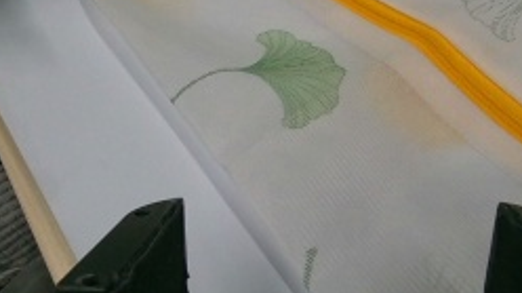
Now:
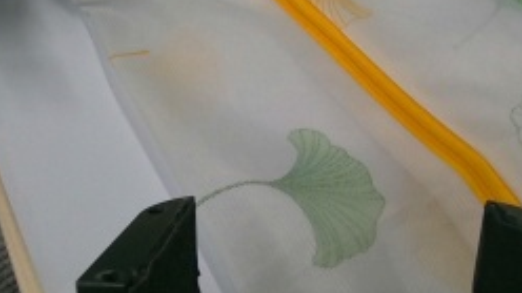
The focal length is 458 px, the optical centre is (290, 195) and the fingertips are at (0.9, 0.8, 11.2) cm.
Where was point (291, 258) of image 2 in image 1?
[262, 123]
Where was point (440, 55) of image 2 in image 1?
out of view
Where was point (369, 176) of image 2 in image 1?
[331, 57]
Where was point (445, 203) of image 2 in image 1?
[402, 69]
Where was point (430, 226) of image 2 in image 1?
[388, 86]
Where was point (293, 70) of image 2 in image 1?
out of view
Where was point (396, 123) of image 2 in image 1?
[355, 16]
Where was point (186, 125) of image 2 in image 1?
[162, 38]
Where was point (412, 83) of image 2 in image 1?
out of view
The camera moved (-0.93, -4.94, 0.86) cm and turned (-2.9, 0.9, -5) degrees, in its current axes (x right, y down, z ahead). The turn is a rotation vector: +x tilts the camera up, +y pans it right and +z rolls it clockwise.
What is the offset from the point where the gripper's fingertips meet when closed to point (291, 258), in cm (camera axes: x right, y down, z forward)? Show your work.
Match in image 1: (262, 123)
Lens distortion: small
With the camera's turn undone = (262, 123) rotated by (2.9, -0.9, 5) degrees = (262, 96)
Disparity in y = 96 - 258 = -162 px
Pixels from centre = 96 - 195 = -99 px
Depth = (focal length * move down - pixels from centre * move ahead) / disparity = (458 * (-4.94) - (-99) * 0.86) / (-162) = (-2262.52 - (-85.14)) / (-162) = -2177.38 / (-162) = 13.4 cm
Right of the camera = (x - centre x) * depth / focal length = (291 - 290) * 13.4 / 458 = 0.0 cm
Down from the camera = (y - centre y) * depth / focal length = (258 - 195) * 13.4 / 458 = 1.8 cm
From the fingertips = (right, down, depth) - fingertips = (0.0, 1.8, 13.4) - (0.9, 0.8, 11.2) = (-0.9, 1.0, 2.2) cm
Between the fingers? no
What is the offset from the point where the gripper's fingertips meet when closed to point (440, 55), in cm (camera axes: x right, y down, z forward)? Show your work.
Match in image 1: out of view, so can't triangulate
Depth by eye: about 17.2 cm
Right of the camera = (x - centre x) * depth / focal length = (440 - 290) * 17.2 / 458 = 5.6 cm
Down from the camera = (y - centre y) * depth / focal length = (55 - 195) * 17.2 / 458 = -5.3 cm
From the fingertips = (right, down, depth) - fingertips = (5.6, -5.3, 17.2) - (0.9, 0.8, 11.2) = (4.7, -6.1, 6.0) cm
Between the fingers? no
